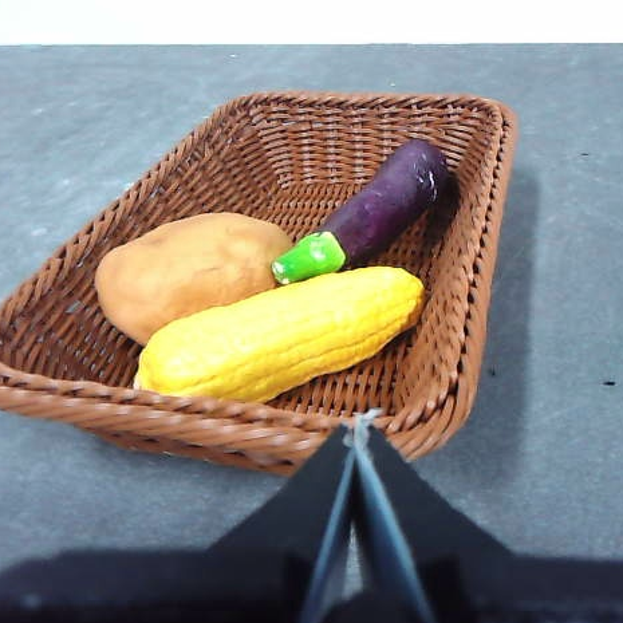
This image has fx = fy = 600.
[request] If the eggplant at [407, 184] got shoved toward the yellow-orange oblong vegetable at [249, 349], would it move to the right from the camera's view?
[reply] No
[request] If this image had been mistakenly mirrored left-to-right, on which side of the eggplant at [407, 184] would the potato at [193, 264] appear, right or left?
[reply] Right
